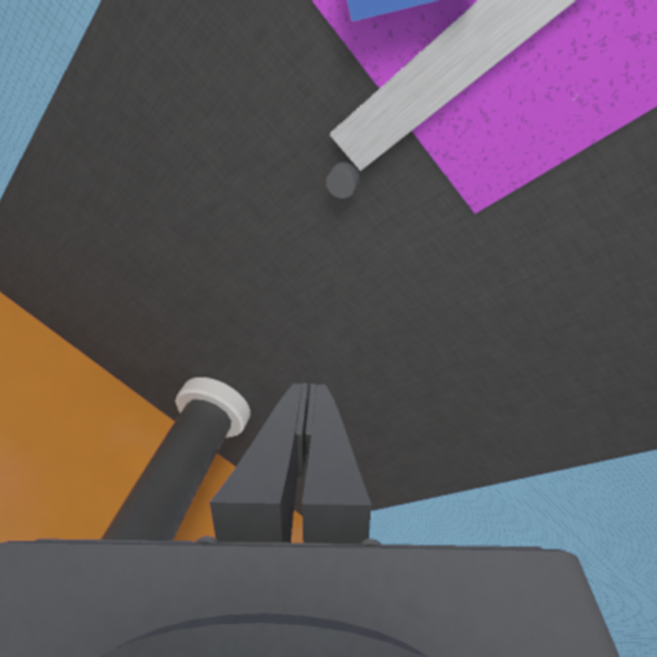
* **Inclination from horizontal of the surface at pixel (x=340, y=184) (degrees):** 0
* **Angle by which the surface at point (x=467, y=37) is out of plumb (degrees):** 90
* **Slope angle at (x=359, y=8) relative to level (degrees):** 0
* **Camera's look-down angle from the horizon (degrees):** 44
